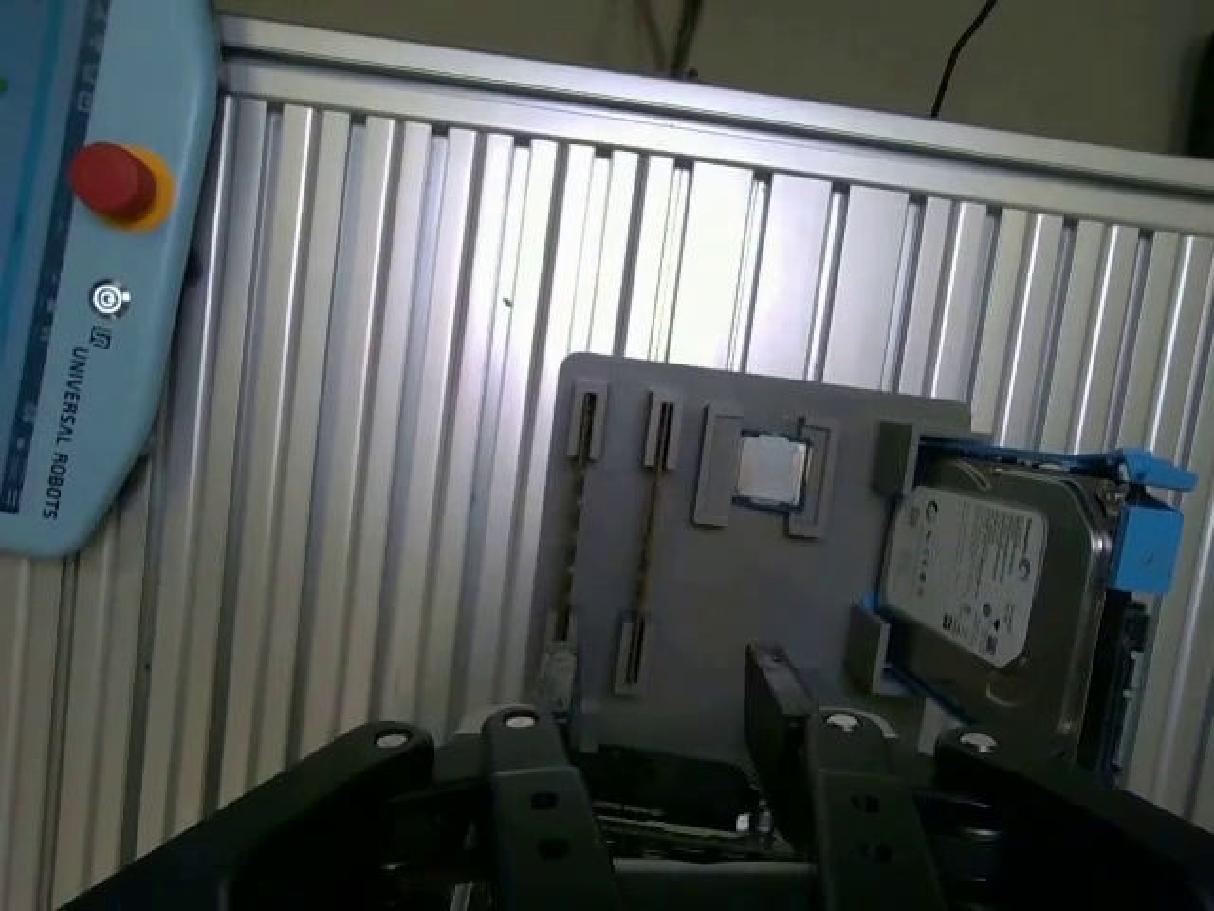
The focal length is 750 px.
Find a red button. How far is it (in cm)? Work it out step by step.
Position in the image: (110, 181)
Edge pixels: (92, 210), (134, 153)
Span in pixels = √((134 − 92)² + (210 − 153)²) = 71 px
Real span ≈ 3.0 cm
Distance from the camera = focal length × real span ÷ span in pixels = 750 × 3.0 ÷ 71 = 31.7 cm
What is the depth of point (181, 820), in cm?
38.8
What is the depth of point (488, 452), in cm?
37.6
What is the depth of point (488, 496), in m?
0.378
